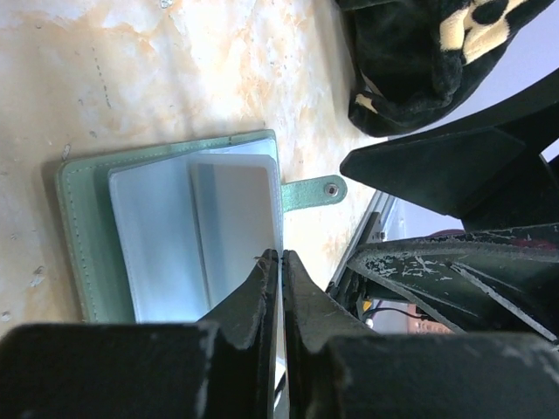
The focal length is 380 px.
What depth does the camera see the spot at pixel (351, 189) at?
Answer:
Roughly 0.441 m.
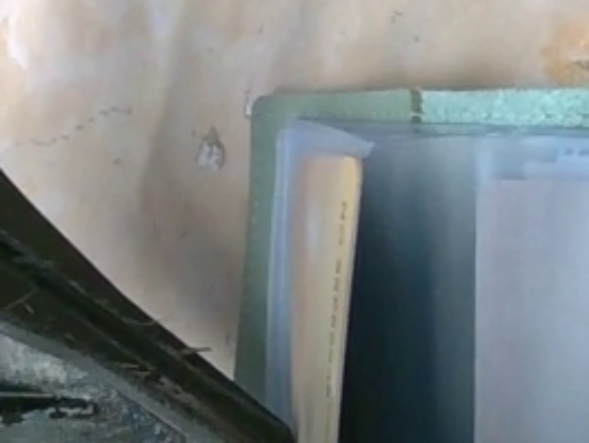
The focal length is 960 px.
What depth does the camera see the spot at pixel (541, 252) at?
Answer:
Roughly 0.129 m.
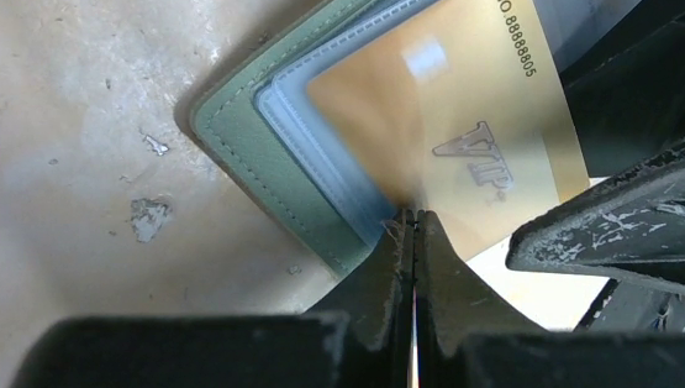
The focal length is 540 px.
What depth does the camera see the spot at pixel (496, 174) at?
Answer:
Roughly 0.139 m.
